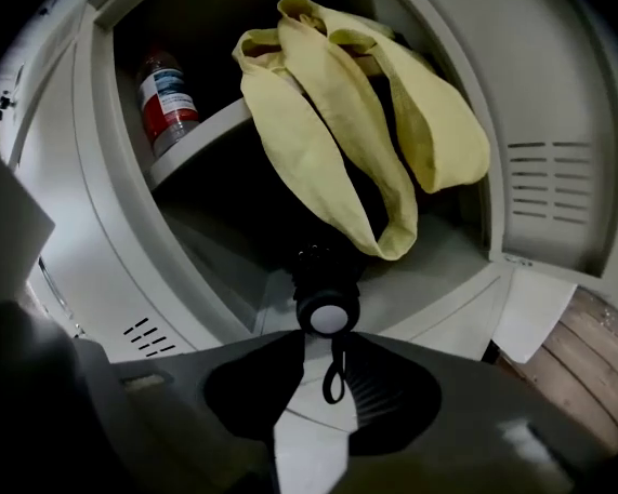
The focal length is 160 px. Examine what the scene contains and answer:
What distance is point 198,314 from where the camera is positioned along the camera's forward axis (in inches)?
3.87

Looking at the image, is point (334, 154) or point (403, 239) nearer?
point (334, 154)

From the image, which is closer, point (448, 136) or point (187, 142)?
point (448, 136)

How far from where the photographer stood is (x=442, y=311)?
0.348 feet

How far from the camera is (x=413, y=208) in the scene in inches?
4.98

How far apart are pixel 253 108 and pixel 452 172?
0.466ft

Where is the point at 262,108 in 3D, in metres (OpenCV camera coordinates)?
(-0.032, -0.091, 0.088)

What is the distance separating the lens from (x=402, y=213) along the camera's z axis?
130 mm

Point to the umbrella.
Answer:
[325,294]

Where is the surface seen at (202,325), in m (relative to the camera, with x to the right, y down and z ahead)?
(-0.076, 0.055, 0.098)

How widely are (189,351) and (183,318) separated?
4.1cm

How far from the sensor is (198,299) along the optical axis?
4.05 inches

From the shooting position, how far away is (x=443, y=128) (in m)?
0.067

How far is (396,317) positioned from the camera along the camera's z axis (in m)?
0.112

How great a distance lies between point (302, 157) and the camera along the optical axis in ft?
0.326

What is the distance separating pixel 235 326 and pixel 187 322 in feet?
0.124

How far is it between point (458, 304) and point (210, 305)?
20.3 centimetres
